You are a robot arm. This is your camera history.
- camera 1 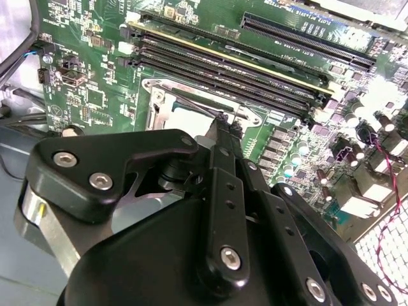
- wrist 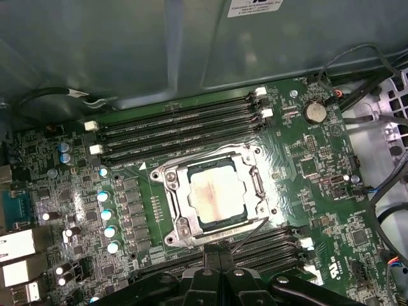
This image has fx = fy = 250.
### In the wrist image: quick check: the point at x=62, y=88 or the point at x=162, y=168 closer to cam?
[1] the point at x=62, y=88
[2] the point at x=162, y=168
1

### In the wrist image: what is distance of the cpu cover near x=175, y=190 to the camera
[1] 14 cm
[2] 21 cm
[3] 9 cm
2

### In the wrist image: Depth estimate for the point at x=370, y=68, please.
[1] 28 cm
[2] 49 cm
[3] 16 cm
1

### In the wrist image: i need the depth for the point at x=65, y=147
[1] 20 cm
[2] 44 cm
1

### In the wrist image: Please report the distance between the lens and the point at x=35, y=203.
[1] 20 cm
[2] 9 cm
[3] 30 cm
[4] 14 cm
1

